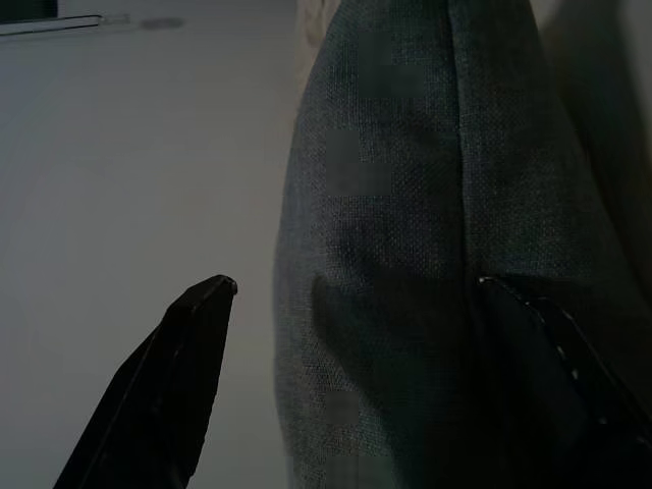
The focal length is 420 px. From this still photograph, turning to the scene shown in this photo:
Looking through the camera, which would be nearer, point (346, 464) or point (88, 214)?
point (346, 464)

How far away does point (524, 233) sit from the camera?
0.101 meters

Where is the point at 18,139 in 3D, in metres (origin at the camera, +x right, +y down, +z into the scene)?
(-0.656, -0.220, 0.863)

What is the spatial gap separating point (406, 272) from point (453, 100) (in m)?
0.046

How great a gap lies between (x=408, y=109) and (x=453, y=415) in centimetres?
7.9

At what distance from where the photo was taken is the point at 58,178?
856 mm

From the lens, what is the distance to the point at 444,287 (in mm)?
107

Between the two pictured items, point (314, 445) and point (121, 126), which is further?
point (121, 126)

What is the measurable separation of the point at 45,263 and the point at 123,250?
0.153 metres

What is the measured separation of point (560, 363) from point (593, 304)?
0.118 ft

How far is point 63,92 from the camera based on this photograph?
2.934 feet

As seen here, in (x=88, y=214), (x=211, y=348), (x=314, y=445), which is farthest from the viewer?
(x=88, y=214)

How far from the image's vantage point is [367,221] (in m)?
0.111

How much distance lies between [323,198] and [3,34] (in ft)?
3.787

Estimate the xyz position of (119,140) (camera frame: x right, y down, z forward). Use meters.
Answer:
(-0.456, -0.223, 0.887)

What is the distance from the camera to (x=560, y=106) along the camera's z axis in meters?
0.109

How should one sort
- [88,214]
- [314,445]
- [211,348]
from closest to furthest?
[211,348] → [314,445] → [88,214]

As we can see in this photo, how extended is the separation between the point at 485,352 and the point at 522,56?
76 mm

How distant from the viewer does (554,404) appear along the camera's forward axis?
74 mm

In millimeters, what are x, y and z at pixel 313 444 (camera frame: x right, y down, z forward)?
(-5, 60, 123)

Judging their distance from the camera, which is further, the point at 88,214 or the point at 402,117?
the point at 88,214

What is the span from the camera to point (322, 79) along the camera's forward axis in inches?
4.94

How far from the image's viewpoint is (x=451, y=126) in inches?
4.23
